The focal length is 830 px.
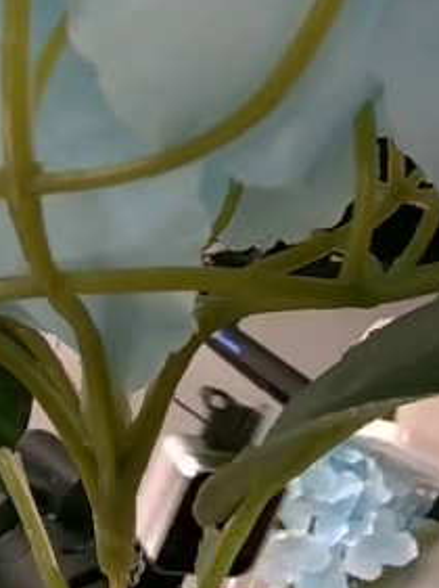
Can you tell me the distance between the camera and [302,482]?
706mm

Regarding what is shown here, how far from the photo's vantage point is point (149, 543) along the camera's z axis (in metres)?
0.282

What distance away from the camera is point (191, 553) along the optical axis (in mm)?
285

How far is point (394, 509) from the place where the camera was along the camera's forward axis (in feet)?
2.326

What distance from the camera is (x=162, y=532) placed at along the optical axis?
0.914 feet

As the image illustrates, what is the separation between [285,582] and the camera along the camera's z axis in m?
0.715
